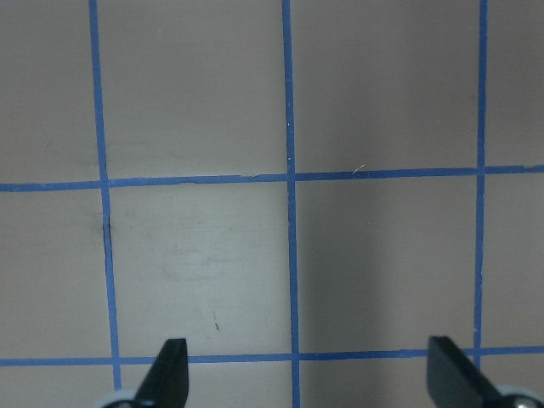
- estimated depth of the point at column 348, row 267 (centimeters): 51
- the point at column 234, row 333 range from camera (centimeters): 52
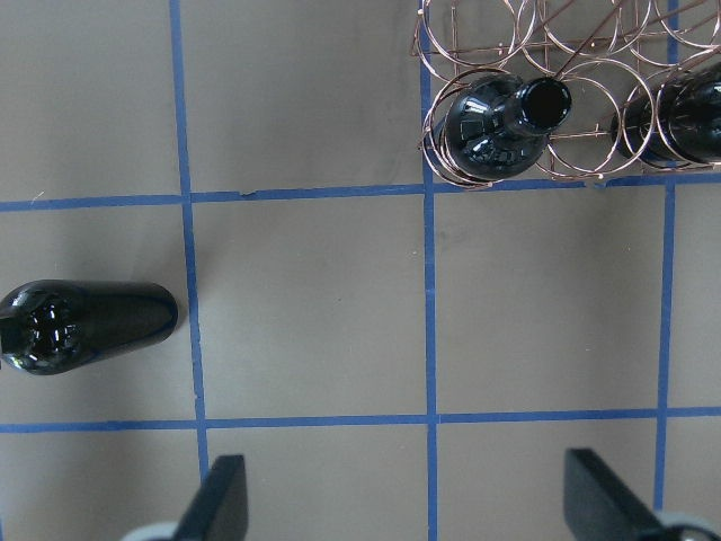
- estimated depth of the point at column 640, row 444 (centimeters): 55
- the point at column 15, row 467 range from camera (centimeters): 57
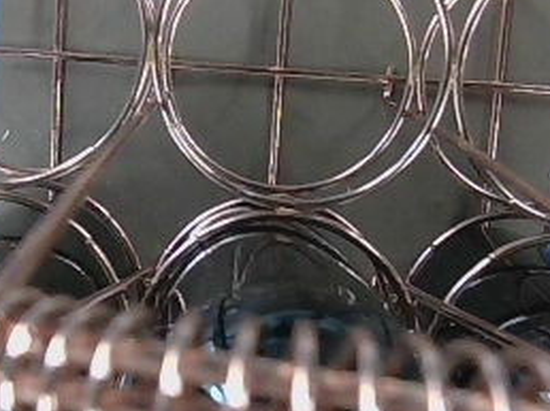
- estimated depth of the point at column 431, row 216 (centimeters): 40
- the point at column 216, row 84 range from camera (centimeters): 40
